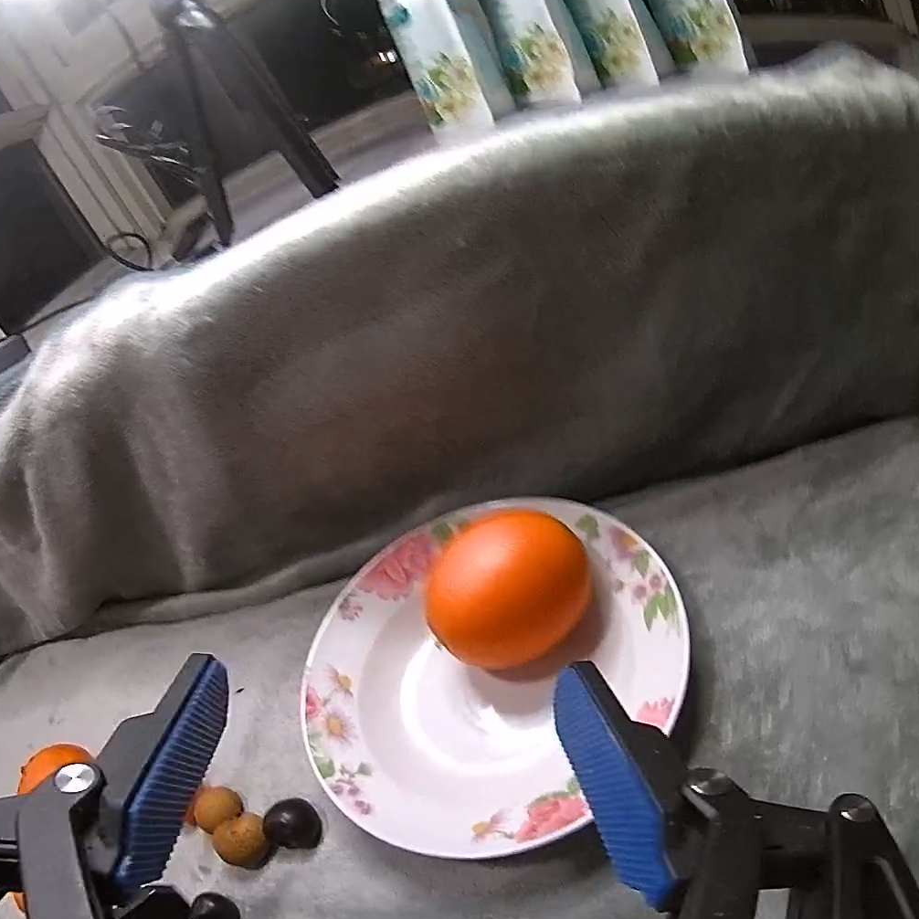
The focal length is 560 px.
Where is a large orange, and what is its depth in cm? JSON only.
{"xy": [507, 593], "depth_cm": 21.3}
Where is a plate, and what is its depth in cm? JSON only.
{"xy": [440, 754], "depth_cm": 23.6}
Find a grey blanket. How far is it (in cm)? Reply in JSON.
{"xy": [608, 296], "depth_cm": 21.4}
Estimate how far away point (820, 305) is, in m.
0.19
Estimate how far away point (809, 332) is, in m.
0.20
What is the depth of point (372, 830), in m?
0.20
